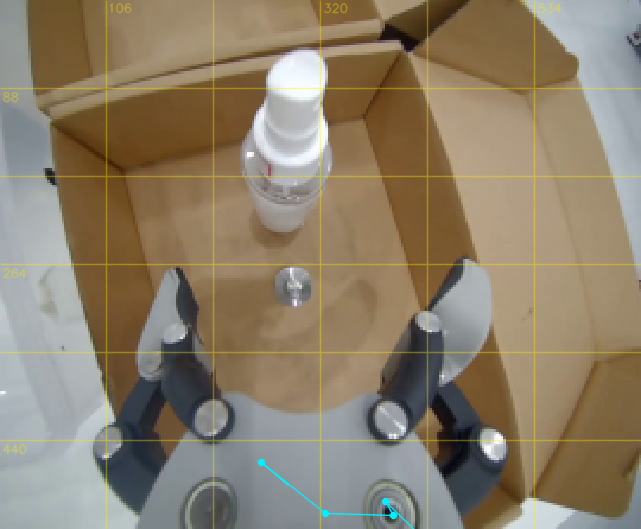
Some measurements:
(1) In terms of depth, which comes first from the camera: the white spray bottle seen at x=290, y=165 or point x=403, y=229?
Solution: white spray bottle seen at x=290, y=165
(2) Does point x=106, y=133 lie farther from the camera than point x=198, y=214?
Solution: No
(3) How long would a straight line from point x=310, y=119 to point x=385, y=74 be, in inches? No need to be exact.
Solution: 6
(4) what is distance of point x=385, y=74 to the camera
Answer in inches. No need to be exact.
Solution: 6
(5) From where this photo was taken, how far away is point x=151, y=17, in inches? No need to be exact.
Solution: 7
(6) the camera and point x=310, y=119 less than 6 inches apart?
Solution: Yes
